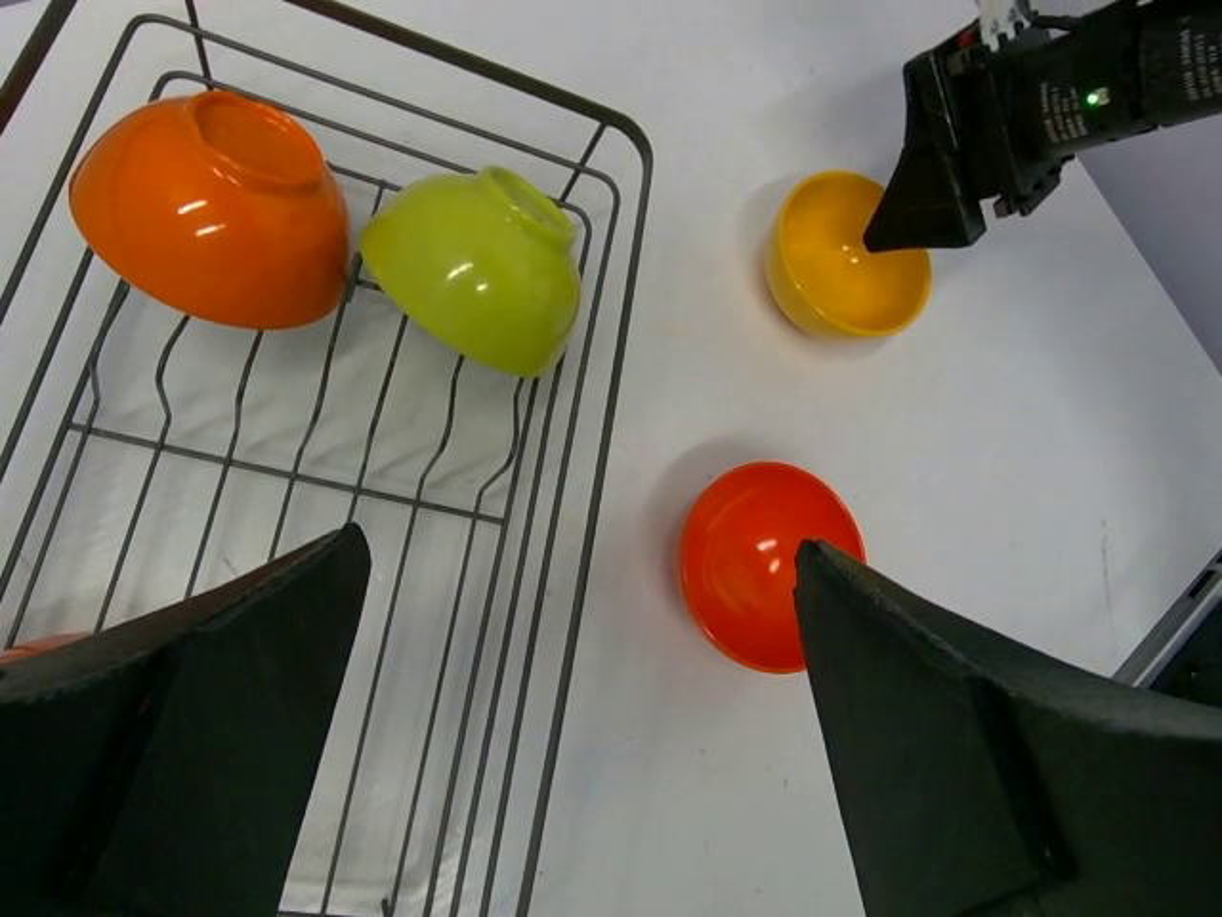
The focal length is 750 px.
Query: Jaw opening for the glossy lime green plastic bowl at <478, 268> in mm?
Result: 99 mm
Query: Could you work out the distance between the glossy lime green plastic bowl at <478, 268> and the glossy orange-red plastic bowl at <210, 211> in mm?
Result: 107 mm
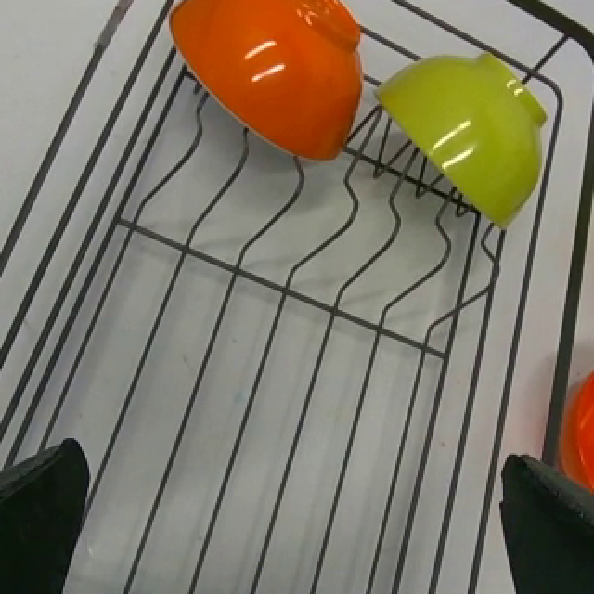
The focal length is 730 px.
Query: Jaw opening for the lime green bowl at <466, 125> in mm?
Result: 92 mm
Query: Could you work out the distance between the lime green bowl at <466, 125> and the orange-red bowl at <271, 58> in mm?
Result: 104 mm
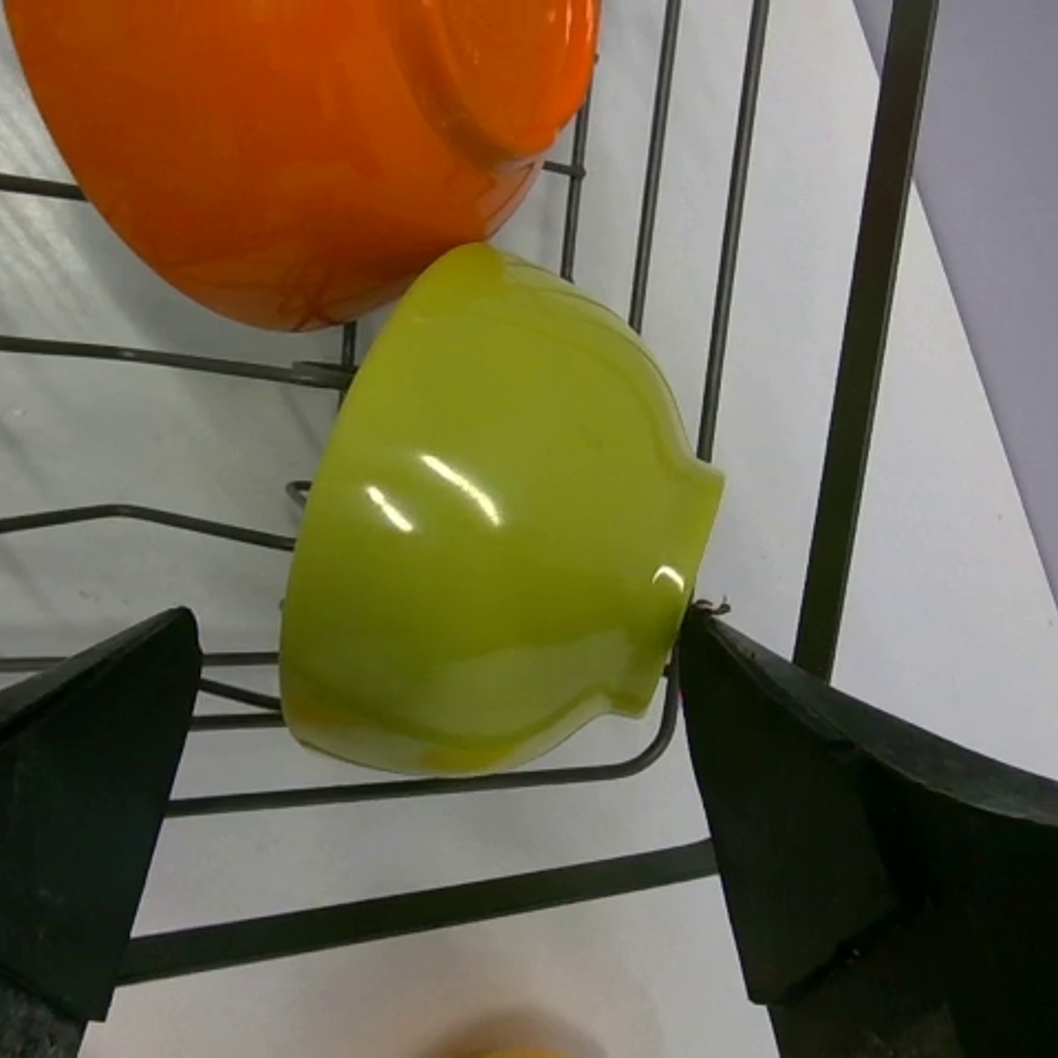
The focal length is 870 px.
Query: Could you work out the distance between the dish rack at <867, 331> and the orange bowl at <294, 133> in mm?
Result: 115 mm
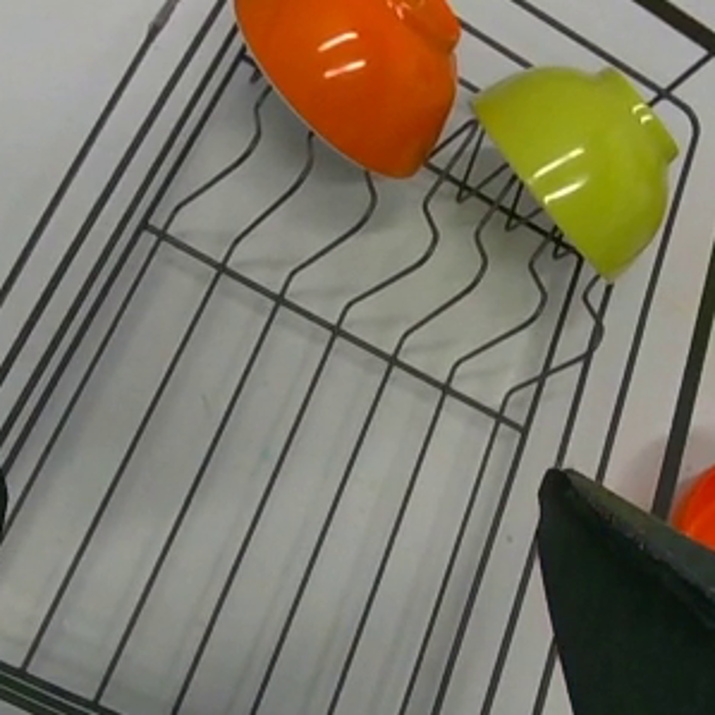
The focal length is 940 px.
Query: Could you work out the distance between the lime green bowl at <577, 161> and the orange-red bowl at <352, 51> in mm?
Result: 105 mm
